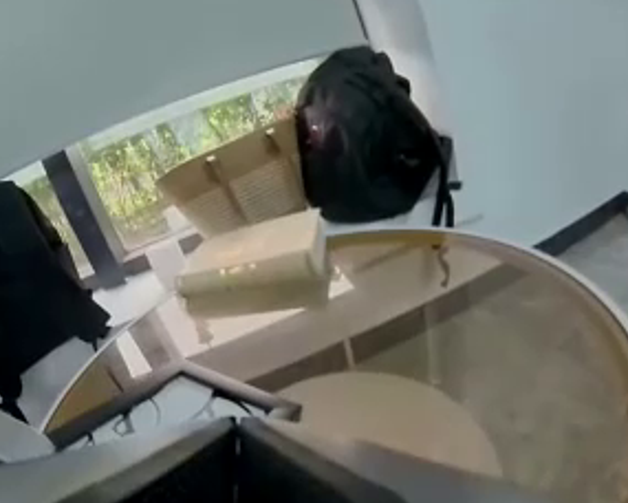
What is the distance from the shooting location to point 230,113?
36.87 inches

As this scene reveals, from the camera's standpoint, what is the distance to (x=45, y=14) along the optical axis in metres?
0.51

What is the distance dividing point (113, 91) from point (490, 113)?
90.5 cm

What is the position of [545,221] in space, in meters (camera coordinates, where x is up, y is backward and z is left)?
(0.089, -0.977, -0.726)

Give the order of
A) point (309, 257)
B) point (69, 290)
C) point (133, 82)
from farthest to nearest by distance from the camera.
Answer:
point (133, 82)
point (69, 290)
point (309, 257)

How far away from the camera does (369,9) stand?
30.38 inches

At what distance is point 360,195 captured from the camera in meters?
0.67

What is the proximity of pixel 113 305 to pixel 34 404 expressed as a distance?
12.05 inches

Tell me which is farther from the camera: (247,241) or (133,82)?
(133,82)

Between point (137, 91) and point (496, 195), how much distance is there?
934 millimetres

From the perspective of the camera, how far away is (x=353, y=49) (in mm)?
619

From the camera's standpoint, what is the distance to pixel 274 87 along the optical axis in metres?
0.96

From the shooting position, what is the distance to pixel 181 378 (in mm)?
212

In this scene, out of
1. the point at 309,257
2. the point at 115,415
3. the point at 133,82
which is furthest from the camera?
the point at 133,82

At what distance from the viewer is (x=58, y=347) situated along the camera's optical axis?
55.9 cm

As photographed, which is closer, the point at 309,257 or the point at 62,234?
the point at 309,257

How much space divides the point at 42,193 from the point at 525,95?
130.5 cm

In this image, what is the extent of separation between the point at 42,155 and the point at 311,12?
0.76 m

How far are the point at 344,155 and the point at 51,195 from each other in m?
0.73

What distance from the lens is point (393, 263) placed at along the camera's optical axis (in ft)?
1.53

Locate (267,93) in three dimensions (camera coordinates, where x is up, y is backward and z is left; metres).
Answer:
(0.486, -0.960, 0.129)

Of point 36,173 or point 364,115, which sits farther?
point 36,173

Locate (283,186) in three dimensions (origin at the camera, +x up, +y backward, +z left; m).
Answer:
(0.141, -0.712, 0.064)
